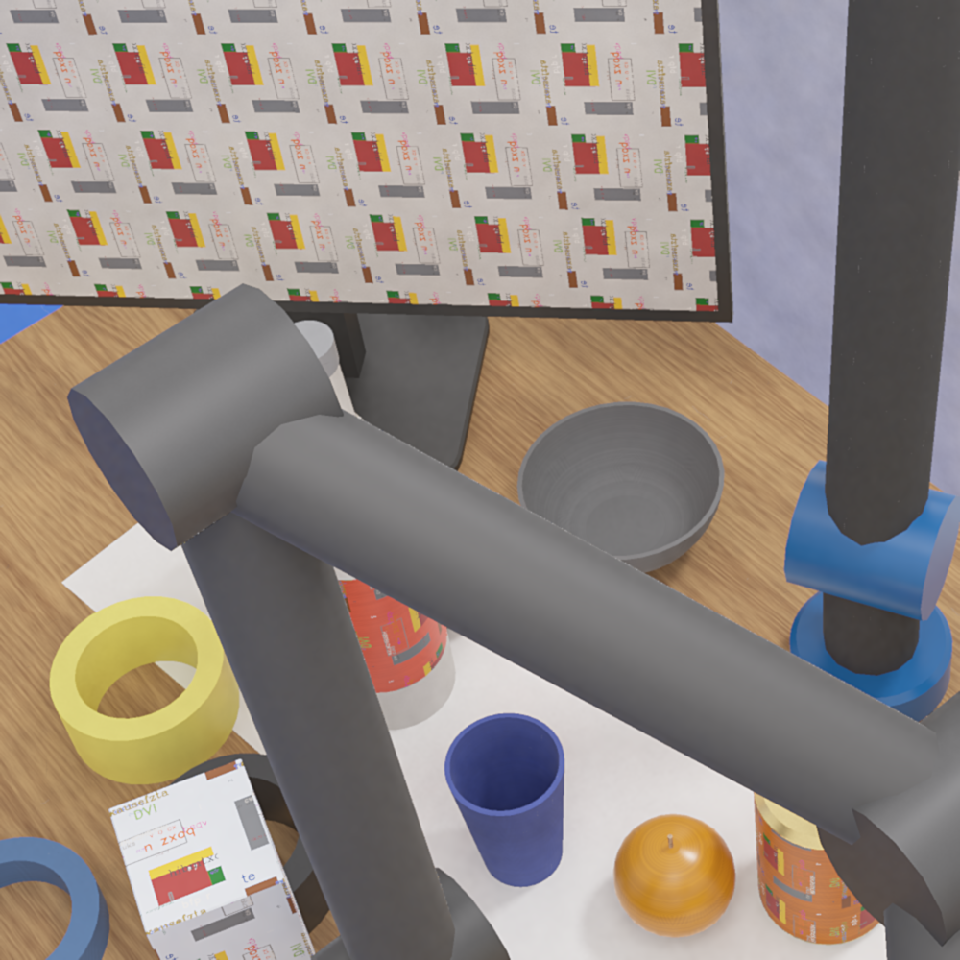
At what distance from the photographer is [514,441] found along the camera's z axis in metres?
1.433

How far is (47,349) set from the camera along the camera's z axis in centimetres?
154.7

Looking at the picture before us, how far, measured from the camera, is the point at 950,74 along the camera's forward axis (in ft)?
3.102

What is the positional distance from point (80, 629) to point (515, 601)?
2.087 feet

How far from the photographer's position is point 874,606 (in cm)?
117.1

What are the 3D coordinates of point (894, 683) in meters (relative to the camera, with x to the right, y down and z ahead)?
(0.239, 0.117, 1.229)

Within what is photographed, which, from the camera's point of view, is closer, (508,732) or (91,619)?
(508,732)

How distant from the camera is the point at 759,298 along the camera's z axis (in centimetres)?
201.3

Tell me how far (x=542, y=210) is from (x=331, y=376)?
0.268 m

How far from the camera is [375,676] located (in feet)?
4.100

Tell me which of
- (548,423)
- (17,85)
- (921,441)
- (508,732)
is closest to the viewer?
(921,441)

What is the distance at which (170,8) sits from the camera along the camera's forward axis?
123.5cm

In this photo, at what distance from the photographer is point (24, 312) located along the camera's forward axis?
251.4 centimetres

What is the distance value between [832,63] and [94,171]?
0.654 m

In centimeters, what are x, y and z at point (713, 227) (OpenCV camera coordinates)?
(14.3, -15.5, 130.1)

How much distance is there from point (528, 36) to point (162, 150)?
256 mm

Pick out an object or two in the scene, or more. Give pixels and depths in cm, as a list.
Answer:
- monitor [371,172]: 131.0 cm
- cup [511,780]: 121.3 cm

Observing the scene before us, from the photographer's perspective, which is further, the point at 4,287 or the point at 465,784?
the point at 4,287
